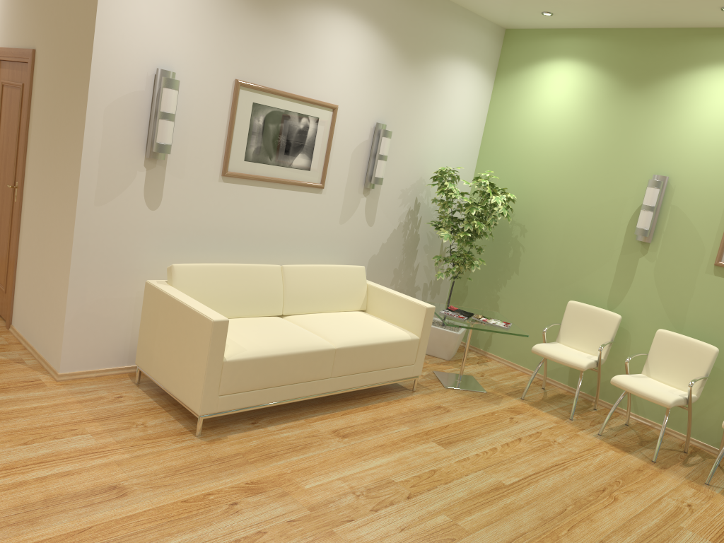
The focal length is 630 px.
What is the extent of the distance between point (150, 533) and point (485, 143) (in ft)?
16.8

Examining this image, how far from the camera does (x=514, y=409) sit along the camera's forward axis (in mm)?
5230

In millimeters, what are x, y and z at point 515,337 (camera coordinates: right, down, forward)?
(1567, 674, 6389)

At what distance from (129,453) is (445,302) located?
4228 millimetres

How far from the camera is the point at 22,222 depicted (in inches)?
185

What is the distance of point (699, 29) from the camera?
5181mm

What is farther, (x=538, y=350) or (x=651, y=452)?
(x=538, y=350)

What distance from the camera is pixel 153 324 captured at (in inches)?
162

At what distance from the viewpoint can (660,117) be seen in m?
5.40

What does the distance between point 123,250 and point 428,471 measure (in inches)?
97.7

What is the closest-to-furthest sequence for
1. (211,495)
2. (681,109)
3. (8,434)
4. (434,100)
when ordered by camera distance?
(211,495) < (8,434) < (681,109) < (434,100)

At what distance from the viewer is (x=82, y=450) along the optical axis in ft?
11.1

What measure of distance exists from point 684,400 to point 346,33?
12.7 feet

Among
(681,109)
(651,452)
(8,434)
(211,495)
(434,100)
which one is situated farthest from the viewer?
(434,100)

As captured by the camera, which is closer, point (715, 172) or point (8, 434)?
point (8, 434)

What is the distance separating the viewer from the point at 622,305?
563 cm

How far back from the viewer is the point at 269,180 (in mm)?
4897

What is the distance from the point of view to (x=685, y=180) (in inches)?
207

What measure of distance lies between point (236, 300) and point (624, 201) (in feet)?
11.6

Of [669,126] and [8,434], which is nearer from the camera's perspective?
[8,434]

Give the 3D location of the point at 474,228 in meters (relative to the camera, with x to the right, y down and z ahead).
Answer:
(1.08, -0.41, 6.00)

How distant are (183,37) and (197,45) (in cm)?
11

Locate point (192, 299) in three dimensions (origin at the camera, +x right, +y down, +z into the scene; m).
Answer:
(-1.07, 0.18, 3.96)
